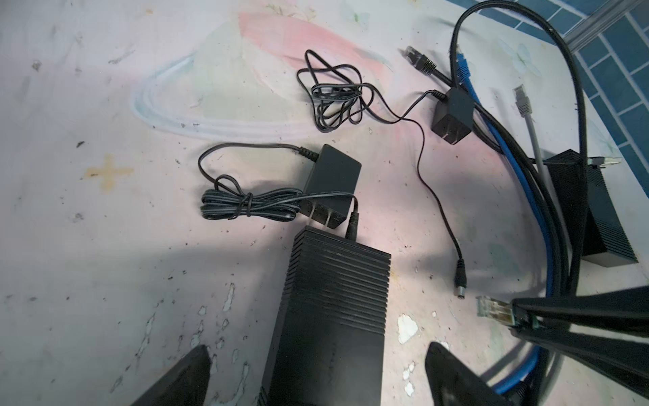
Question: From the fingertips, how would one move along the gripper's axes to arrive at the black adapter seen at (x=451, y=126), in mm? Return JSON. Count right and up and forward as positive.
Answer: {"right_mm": 157, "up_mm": 63, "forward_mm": 211}

